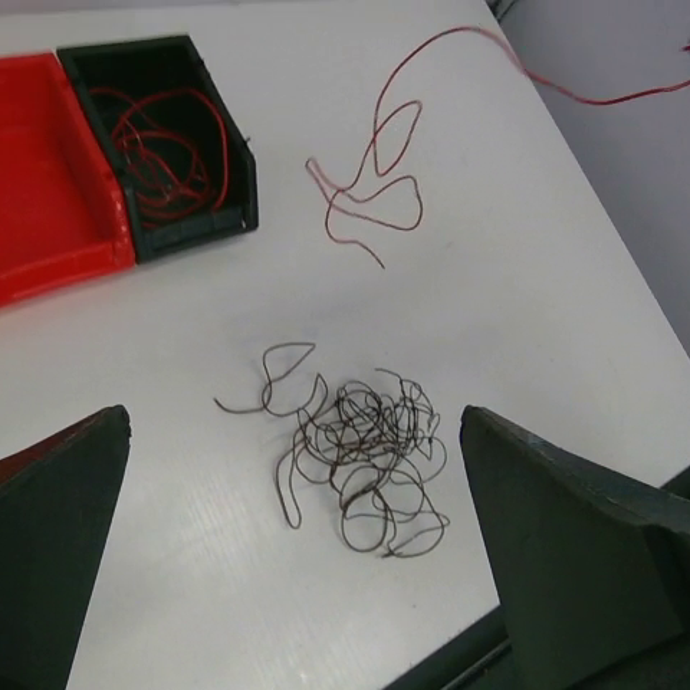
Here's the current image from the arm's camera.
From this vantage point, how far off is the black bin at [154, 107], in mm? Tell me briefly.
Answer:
Around 539 mm.
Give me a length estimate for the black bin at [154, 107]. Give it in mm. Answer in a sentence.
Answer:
My estimate is 181 mm.
